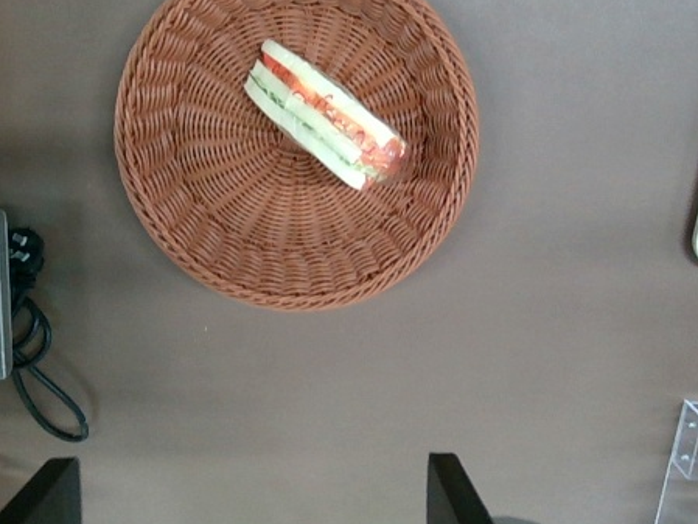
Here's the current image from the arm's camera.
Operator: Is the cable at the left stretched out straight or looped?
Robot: Looped
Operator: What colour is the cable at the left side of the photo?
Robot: Black
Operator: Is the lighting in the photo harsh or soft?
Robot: Soft and fairly even
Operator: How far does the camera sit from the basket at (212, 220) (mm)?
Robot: From the viewpoint of this photo, the basket at (212, 220) is 546 mm away.
